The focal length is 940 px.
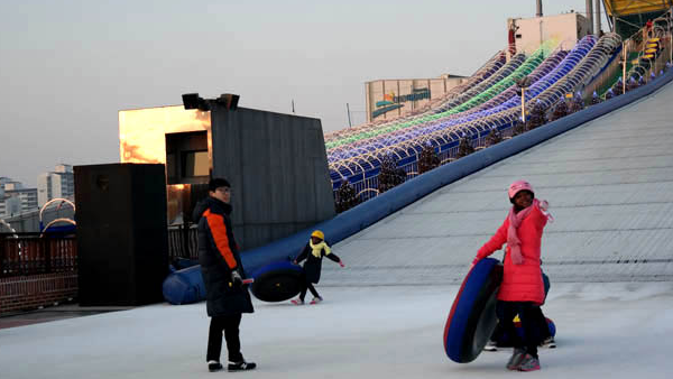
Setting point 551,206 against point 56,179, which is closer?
point 551,206

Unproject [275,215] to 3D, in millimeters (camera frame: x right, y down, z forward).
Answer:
(-1118, 482, 17205)

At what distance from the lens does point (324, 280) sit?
1496cm

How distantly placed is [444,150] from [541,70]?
25.3 metres

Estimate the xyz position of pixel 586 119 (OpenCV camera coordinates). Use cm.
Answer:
(736, -207, 2770)

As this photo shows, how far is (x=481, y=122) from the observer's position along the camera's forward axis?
4415 cm

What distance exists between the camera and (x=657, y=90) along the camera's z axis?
34161 mm

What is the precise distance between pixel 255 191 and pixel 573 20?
57.0 meters

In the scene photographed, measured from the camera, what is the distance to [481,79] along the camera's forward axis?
72.1 meters

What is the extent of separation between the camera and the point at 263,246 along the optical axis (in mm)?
16673

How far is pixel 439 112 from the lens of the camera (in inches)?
2510

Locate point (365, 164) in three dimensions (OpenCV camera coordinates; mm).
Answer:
(1175, -1036, 38626)

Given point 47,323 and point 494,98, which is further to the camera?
point 494,98

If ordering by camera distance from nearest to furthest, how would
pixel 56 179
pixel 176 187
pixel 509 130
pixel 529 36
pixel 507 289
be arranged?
pixel 507 289 < pixel 176 187 < pixel 509 130 < pixel 56 179 < pixel 529 36

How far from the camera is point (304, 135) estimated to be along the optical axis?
18.2 metres

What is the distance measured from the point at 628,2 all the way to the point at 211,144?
179 feet

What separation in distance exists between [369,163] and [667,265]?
77.4 feet

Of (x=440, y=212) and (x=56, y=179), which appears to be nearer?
(x=440, y=212)

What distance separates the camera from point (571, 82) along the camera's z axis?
54322mm

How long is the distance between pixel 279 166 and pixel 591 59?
1797 inches

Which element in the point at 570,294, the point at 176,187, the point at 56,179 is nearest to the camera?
the point at 570,294

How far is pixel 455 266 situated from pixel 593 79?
4420cm

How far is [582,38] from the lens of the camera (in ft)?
224
